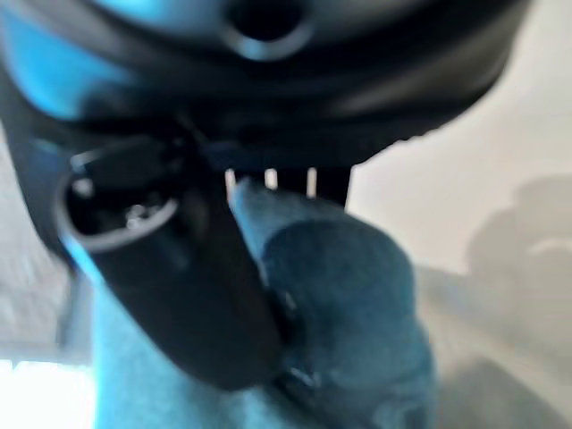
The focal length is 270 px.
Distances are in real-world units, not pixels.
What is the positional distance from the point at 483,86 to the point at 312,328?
7.7 cm

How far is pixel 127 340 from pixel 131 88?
0.066 m

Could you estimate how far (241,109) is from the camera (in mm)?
55

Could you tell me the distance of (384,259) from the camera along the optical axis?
92 mm

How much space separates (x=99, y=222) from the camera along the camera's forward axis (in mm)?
55

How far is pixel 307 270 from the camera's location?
8.5 centimetres

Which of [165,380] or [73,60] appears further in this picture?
[165,380]

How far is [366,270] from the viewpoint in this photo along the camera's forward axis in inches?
3.48

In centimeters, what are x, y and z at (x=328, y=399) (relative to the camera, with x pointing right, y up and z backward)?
(1.4, -5.8, -8.9)

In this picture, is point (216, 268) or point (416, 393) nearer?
point (216, 268)

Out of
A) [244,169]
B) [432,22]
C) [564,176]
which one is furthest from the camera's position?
[564,176]

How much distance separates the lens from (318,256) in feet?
0.282

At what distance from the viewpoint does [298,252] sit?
86mm

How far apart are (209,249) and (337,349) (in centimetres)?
5.5

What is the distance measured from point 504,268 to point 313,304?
243 mm

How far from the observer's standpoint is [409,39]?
0.047 meters

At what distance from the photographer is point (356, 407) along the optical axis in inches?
3.68

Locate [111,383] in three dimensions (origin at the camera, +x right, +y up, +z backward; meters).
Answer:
(-0.047, -0.044, -0.073)

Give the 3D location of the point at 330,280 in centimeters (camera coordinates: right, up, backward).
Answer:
(1.4, -1.8, -8.5)

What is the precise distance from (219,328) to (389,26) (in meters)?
0.070

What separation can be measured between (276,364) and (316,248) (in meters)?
0.037

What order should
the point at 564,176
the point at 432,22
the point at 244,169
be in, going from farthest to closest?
the point at 564,176, the point at 244,169, the point at 432,22
